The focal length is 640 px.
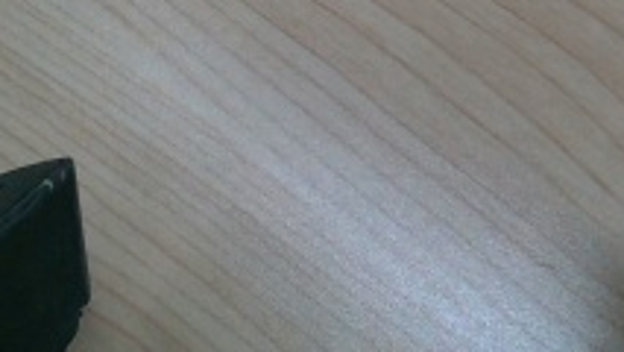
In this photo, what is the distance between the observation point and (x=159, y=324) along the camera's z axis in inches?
4.35

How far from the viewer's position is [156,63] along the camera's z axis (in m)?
0.131

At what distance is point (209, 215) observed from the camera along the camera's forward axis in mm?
118

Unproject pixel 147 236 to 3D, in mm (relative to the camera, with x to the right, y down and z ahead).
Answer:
(-29, 11, 117)

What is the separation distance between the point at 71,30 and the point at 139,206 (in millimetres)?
44

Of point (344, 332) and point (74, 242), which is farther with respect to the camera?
point (344, 332)

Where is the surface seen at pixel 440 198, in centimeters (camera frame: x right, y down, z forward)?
(2.4, 0.4, 11.7)

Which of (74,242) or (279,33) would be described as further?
(279,33)

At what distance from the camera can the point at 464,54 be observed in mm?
129

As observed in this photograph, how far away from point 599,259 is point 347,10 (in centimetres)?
7.0

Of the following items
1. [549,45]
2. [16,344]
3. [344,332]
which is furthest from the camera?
[549,45]

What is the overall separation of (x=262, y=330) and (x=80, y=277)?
34 mm

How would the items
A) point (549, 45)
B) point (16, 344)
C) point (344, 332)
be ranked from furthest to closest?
point (549, 45)
point (344, 332)
point (16, 344)

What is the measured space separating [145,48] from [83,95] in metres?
0.016

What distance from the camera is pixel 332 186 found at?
0.119 m

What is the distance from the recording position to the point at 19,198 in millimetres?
75

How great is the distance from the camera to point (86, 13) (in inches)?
5.39

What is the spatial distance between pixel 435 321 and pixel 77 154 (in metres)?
0.073

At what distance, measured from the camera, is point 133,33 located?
0.134 m

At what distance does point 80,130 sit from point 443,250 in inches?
2.88

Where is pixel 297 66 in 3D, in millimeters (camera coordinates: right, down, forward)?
(-3, -23, 130)

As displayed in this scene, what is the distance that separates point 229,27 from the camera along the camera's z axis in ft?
0.440
